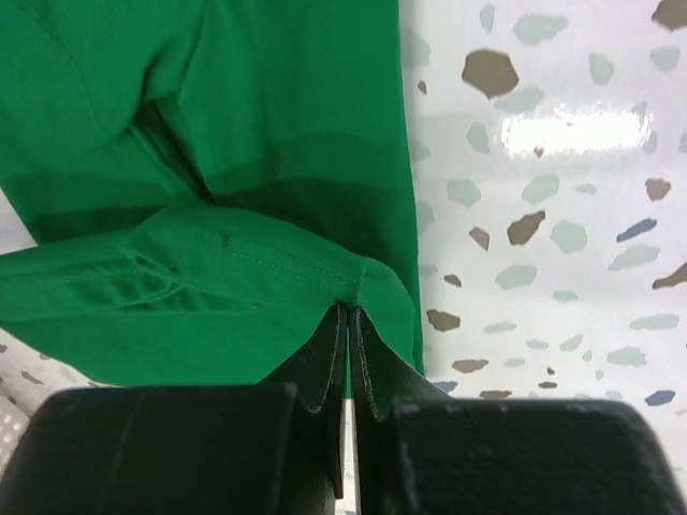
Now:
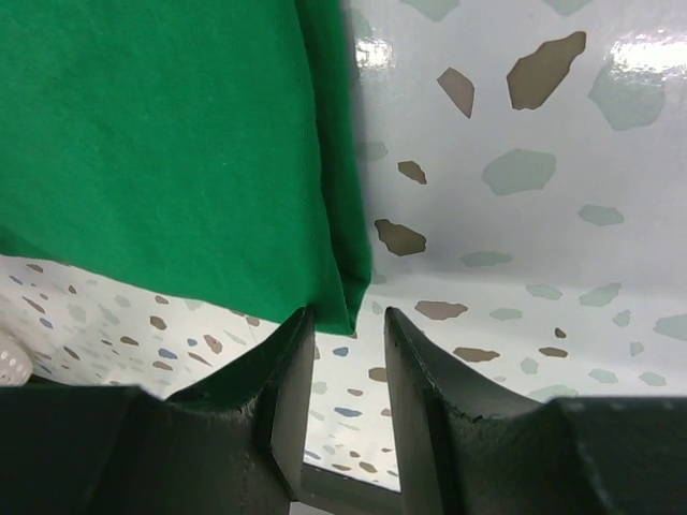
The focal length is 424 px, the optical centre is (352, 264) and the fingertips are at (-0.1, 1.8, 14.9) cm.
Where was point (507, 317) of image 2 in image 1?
[515, 364]
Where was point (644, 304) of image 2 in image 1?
[598, 345]
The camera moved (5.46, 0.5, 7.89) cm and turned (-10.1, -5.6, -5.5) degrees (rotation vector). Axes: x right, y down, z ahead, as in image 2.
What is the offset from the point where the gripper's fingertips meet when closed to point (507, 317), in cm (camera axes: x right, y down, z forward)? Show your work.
In image 1: (515, 364)
Lens distortion: small
With the camera's turn undone = (515, 364) rotated by (10.1, 5.6, 5.5) degrees = (552, 307)
Parallax in x = 552 - 507 = 45 px
Pixels from centre = 552 - 352 = 200 px
Depth = (focal length · move right - pixels from centre · move ahead) / parallax = (424 · 5.46 - 200 · 7.89) / 45 = (2315.04 - 1578) / 45 = 737.04 / 45 = 16.4 cm
Right of the camera = (x - centre x) · depth / focal length = (507 - 352) · 16.4 / 424 = 6.0 cm
Down from the camera = (y - centre y) · depth / focal length = (317 - 264) · 16.4 / 424 = 2.0 cm
Offset = (right, down, depth) - fingertips = (6.0, 2.0, 16.4) - (-0.1, 1.8, 14.9) = (6.1, 0.2, 1.5) cm
Is that point where the fingertips would close? no
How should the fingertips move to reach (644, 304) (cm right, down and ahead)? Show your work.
In image 1: (598, 345)
Lens distortion: small
With the camera's turn undone = (598, 345) rotated by (10.1, 5.6, 5.5) degrees = (644, 298)
Parallax in y = 298 - 304 = -6 px, too small to triangulate
Estimated depth ≈ 13.6 cm
Right of the camera = (x - centre x) · depth / focal length = (644 - 352) · 13.6 / 424 = 9.4 cm
Down from the camera = (y - centre y) · depth / focal length = (304 - 264) · 13.6 / 424 = 1.3 cm
Offset = (right, down, depth) - fingertips = (9.4, 1.3, 13.6) - (-0.1, 1.8, 14.9) = (9.5, -0.5, -1.3) cm
Is that point where the fingertips would close? no
